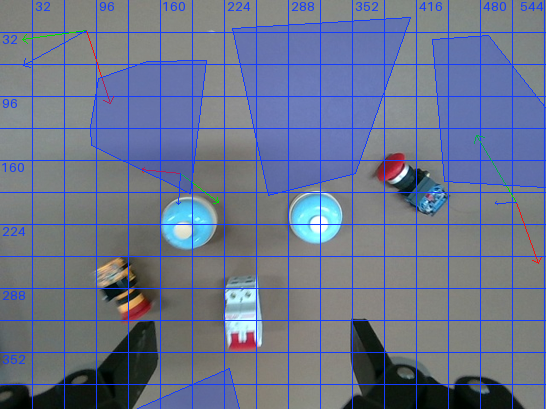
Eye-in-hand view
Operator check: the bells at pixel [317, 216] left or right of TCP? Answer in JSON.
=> {"answer": "right"}
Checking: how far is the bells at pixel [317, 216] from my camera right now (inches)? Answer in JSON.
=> {"answer_in": 14.5}
